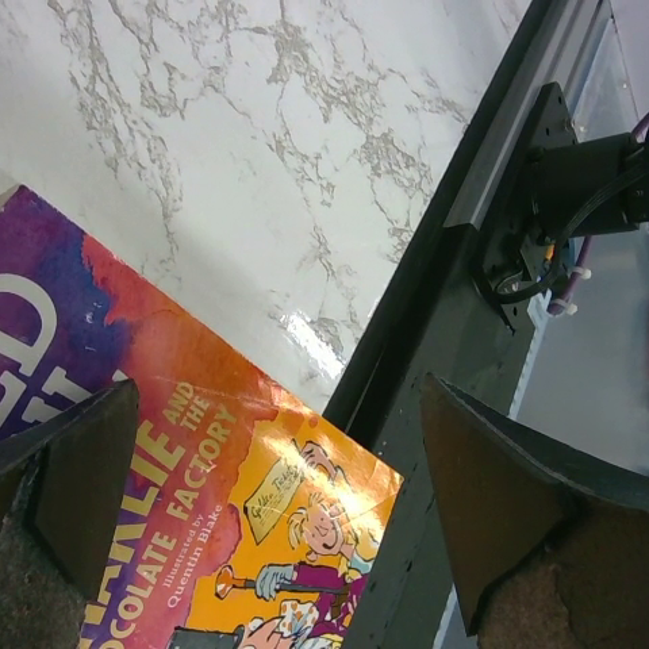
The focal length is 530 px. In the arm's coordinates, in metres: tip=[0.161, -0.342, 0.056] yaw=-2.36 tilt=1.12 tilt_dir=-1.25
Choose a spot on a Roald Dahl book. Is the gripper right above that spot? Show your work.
Roald Dahl book: pixel (253, 517)
Spot straight below the gripper: (224, 389)
Gap right in the picture ≈ 0.019 m
Gap up in the picture ≈ -0.045 m
Picture right, in the arm's axes = (cos(yaw), sin(yaw)) = (cos(-2.36), sin(-2.36)) = (-0.710, -0.704)
Picture up, in the arm's axes = (-sin(yaw), cos(yaw)) = (0.704, -0.710)
Move = gap right × picture right + gap up × picture up = 0.019 × (-0.710, -0.704) + (-0.045) × (0.704, -0.710) = (-0.045, 0.019) m
New position = tip + move = (0.161, -0.342) + (-0.045, 0.019) = (0.116, -0.323) m
Distance to move = √((-0.045)² + 0.019²) = 0.049 m
Lined up (within 0.02 m)? 0.049 ≥ 0.02, so no
